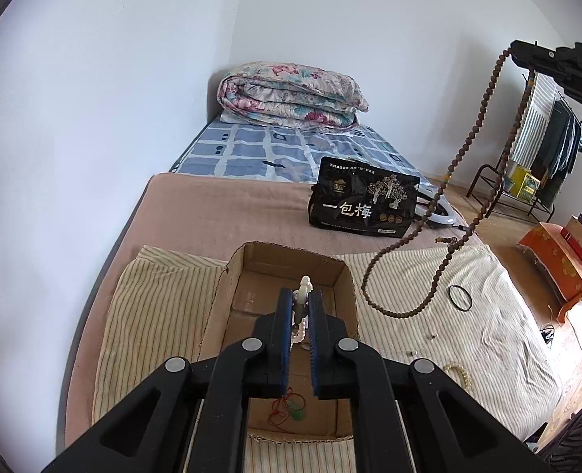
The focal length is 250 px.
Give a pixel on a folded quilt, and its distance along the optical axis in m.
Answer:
[289, 94], 1.023 m

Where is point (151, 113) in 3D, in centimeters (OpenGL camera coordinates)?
(-33.2, 28.8, -46.3)

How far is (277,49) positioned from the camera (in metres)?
1.205

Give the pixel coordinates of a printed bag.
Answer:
(363, 199)

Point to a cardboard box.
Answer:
[225, 301]

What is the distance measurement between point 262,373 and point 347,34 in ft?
5.740

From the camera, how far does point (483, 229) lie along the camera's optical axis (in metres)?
1.394

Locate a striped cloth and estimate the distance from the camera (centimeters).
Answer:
(149, 301), 31.2 centimeters

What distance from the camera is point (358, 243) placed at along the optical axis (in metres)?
0.510

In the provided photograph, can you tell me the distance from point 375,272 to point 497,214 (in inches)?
84.11

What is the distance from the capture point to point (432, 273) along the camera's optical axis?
46.7cm

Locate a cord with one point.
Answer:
[291,411]

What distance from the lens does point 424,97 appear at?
56.42 inches

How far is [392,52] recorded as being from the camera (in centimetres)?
122.3

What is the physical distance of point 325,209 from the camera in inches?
19.86

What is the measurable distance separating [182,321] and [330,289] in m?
0.234

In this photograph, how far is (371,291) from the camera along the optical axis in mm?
408

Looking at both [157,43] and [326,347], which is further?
[157,43]

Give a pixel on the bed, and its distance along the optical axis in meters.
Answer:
(217,205), 0.527 meters

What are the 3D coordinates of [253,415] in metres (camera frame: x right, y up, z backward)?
(-0.045, -0.204, -0.225)

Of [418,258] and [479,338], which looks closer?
[479,338]

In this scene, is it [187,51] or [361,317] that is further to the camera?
[187,51]

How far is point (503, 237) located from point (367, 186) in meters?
1.738
